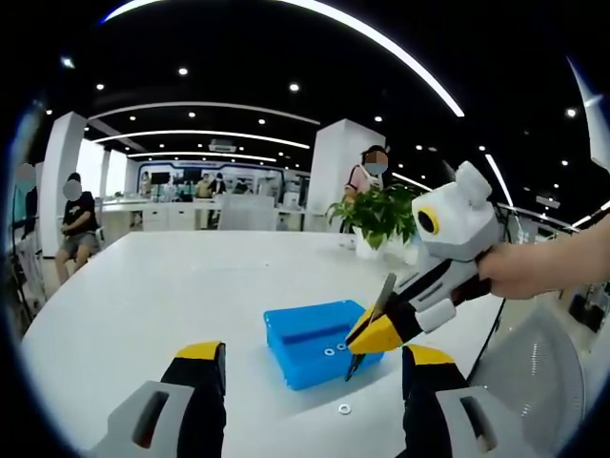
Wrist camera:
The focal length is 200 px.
The direct distance between the container at (306, 372) and the tweezers at (388, 285) works out to 13.3 cm.
Out of the surface at (149, 218) and the tweezers at (388, 285), the one further from the camera is the surface at (149, 218).
The surface at (175, 186) lies at a distance from the surface at (375, 131) of about 458.8 cm.
The actual distance between the surface at (291, 233) and the surface at (149, 218) is close to 207.4 cm.
The surface at (175, 186) sits deeper in the scene than the surface at (375, 131), by 87.4 cm.
Along the viewing axis, the surface at (440, 106) lies beyond the container at (306, 372) by 169.9 cm.
The surface at (315, 317) and the surface at (440, 106) are 318.9 cm apart.
Seen from the camera, of the surface at (291, 233) and the surface at (452, 259) the further one is the surface at (291, 233).
